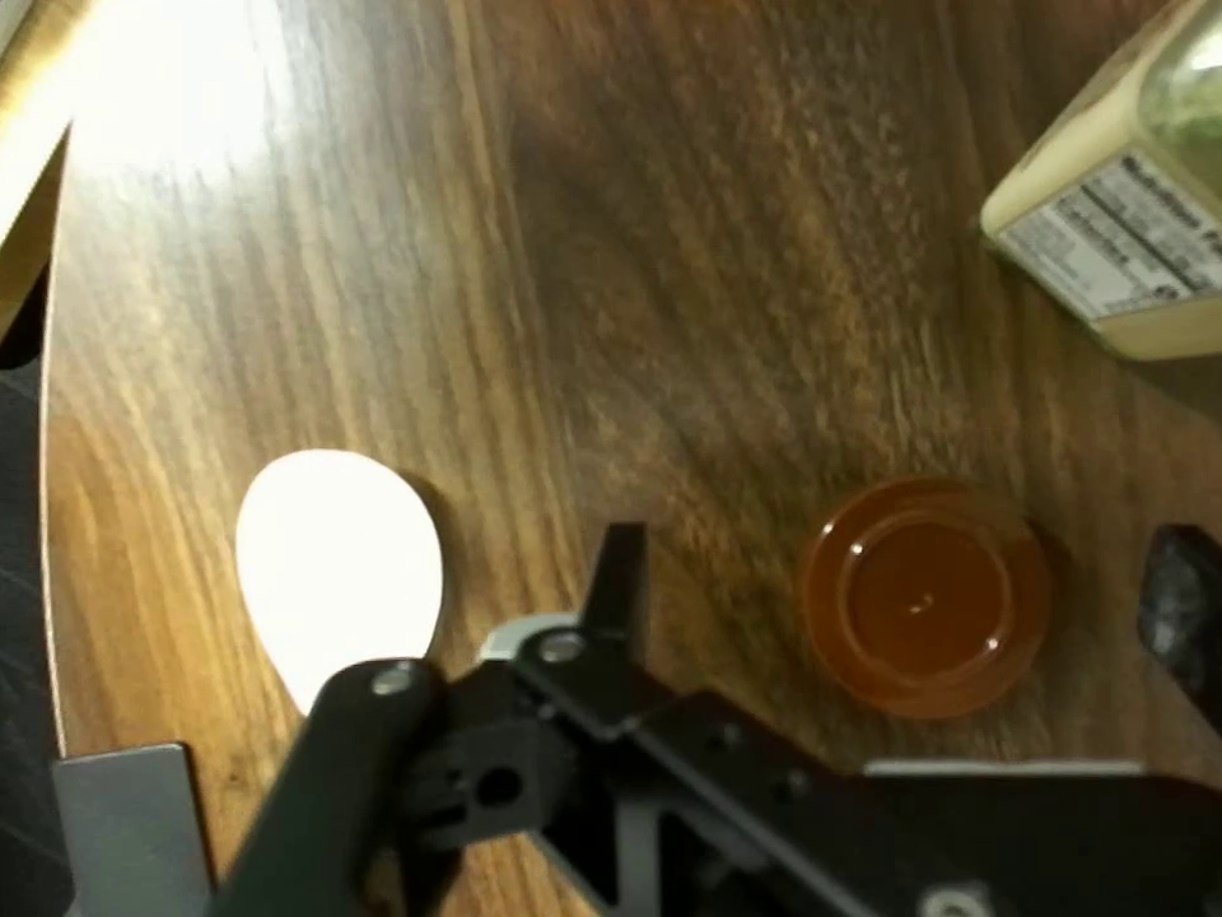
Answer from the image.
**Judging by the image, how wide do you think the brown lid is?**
About 4 cm

